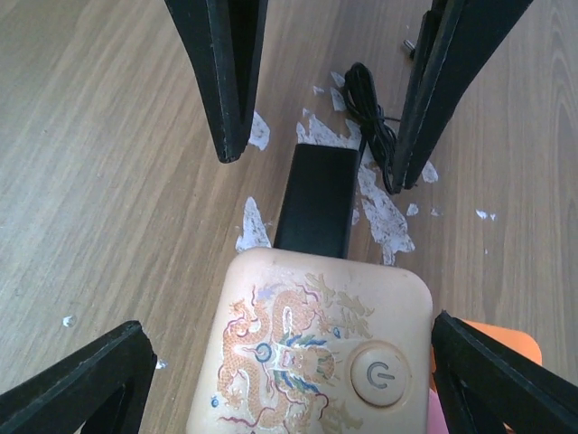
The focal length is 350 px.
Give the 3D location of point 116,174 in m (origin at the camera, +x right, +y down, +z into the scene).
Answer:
(-0.084, -0.021, 0.169)

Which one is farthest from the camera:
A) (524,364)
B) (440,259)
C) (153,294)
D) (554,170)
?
(554,170)

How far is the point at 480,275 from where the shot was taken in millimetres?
226

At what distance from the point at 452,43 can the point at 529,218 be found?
0.225m

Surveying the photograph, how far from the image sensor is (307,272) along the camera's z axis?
9.5 centimetres

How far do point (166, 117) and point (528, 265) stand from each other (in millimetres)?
253

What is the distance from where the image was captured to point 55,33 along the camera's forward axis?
18.0cm

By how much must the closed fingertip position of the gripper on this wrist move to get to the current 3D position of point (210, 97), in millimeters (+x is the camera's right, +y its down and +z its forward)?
(-24, -69, 9)

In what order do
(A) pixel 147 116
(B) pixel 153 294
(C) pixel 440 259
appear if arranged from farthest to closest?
(C) pixel 440 259, (A) pixel 147 116, (B) pixel 153 294

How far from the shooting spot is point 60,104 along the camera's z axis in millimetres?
170

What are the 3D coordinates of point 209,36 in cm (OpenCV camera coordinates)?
(-2.2, -4.9, 9.4)

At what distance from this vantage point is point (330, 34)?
0.245 meters

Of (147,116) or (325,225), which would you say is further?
(147,116)

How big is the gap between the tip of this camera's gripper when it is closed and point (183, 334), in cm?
8.2

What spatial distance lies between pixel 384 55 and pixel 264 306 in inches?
9.11

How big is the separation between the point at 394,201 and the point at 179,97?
14.0cm

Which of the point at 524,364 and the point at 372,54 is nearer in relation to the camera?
the point at 524,364

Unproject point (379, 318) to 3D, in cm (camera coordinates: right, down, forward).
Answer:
(2.2, 2.5, 8.8)

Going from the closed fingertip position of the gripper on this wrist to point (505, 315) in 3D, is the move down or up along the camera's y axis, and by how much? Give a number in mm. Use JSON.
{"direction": "down", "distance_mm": 29}

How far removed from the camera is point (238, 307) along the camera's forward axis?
92 mm

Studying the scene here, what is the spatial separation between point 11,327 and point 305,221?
124mm

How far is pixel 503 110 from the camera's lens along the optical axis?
28.5cm

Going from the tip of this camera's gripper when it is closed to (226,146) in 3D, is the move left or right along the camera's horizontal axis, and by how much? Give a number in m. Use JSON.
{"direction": "left", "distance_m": 0.021}

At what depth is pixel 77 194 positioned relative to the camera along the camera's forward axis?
161mm

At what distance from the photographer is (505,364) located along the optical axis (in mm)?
65

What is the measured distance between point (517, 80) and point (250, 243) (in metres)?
0.283

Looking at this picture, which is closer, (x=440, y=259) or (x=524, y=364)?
(x=524, y=364)
